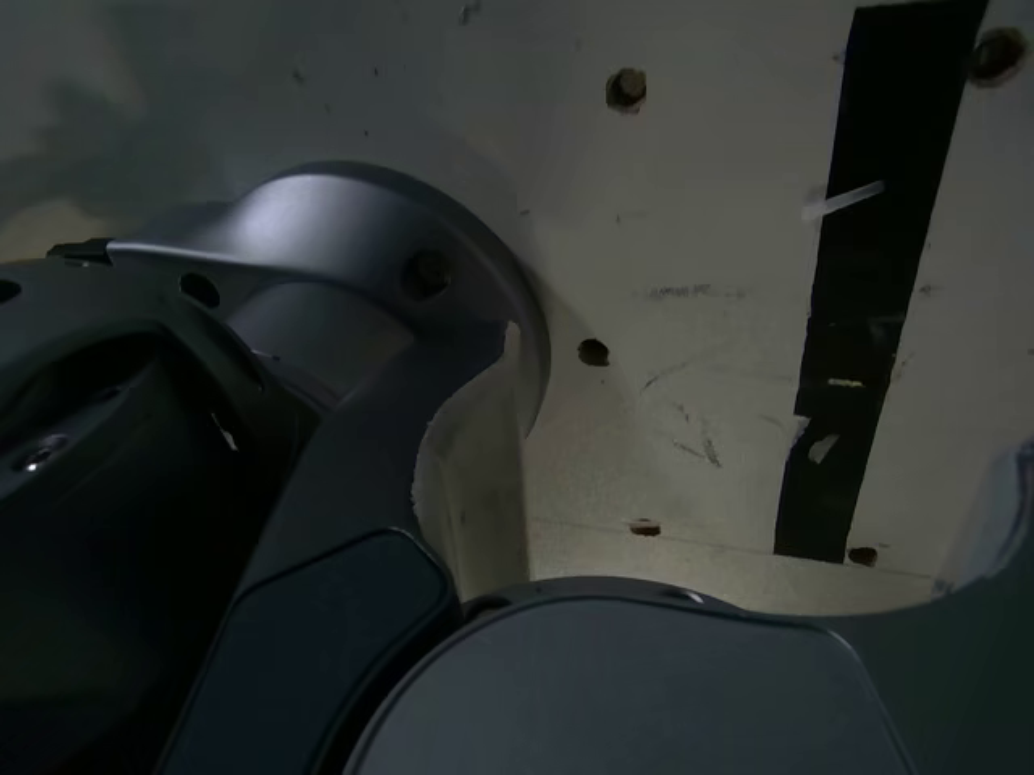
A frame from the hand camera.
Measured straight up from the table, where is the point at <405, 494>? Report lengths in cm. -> ~9.8 centimetres.
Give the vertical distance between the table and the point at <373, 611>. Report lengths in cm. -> ~11.4 centimetres.
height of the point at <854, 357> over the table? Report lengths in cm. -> ~0.0 centimetres.
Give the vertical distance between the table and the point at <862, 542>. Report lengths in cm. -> ~0.0 centimetres.
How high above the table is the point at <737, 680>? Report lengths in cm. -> ~11.4 centimetres.
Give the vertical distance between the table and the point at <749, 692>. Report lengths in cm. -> ~11.5 centimetres.
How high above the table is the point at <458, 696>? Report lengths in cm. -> ~12.1 centimetres.
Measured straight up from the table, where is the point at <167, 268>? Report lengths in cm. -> ~2.9 centimetres.
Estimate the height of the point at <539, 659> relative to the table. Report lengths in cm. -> ~11.6 centimetres.
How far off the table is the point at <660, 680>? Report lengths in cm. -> ~11.6 centimetres.
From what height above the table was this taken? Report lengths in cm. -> ~14.4 centimetres.
